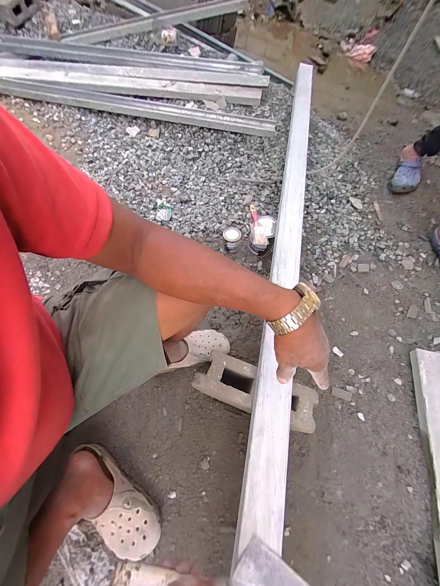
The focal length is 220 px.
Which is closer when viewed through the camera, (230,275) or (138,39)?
(230,275)

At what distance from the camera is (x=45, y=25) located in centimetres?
162.5

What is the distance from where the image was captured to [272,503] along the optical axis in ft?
1.38

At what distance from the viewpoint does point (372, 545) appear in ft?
1.85

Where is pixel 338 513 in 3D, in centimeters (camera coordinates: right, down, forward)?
(31.7, 58.9, 59.4)

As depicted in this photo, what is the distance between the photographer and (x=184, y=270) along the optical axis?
0.929ft

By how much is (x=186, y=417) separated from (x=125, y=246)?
57.5cm

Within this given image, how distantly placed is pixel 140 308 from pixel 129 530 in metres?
0.55

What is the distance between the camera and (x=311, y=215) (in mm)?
1053

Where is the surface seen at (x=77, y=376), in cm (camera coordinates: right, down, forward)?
(-23.4, 13.8, 36.7)

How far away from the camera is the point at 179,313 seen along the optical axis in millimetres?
367

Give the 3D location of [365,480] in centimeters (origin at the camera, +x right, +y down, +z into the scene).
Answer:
(39.2, 50.7, 60.3)

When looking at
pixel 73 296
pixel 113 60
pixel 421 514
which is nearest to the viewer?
pixel 73 296

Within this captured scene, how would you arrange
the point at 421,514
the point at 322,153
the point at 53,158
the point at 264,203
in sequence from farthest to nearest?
the point at 322,153 > the point at 264,203 > the point at 421,514 > the point at 53,158

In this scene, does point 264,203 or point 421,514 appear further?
point 264,203

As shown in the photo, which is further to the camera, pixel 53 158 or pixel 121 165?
pixel 121 165

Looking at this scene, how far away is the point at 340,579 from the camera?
0.53 meters

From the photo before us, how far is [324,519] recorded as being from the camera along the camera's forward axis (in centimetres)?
58.6

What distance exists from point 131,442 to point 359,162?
67.85 inches

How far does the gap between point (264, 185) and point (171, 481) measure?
121.6 cm

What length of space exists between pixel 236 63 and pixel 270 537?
201.2 centimetres

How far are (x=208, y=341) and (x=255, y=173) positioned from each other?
0.91 meters

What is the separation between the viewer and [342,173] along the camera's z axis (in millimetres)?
1197
